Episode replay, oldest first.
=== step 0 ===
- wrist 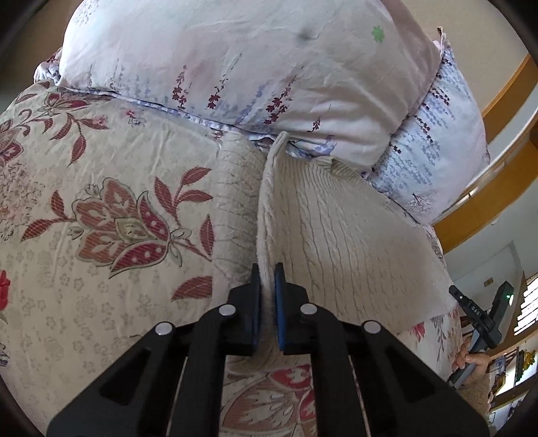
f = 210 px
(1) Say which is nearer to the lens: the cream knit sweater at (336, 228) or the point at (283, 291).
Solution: The point at (283, 291).
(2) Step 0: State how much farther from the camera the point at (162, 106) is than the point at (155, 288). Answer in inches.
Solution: 3.3 inches.
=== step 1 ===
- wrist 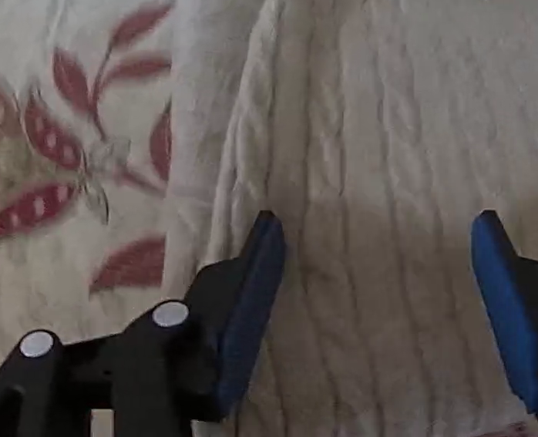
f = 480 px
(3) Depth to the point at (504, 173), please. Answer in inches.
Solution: 5.8 inches.
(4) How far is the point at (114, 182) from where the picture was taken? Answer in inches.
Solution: 5.9 inches.
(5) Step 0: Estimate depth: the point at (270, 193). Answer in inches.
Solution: 6.6 inches.
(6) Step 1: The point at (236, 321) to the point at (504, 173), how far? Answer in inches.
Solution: 4.3 inches.
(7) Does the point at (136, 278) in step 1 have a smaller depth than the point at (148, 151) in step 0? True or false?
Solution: True.
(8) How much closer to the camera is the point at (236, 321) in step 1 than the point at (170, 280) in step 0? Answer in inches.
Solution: 1.2 inches.
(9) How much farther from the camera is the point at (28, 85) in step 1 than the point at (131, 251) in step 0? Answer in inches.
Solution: 1.9 inches.
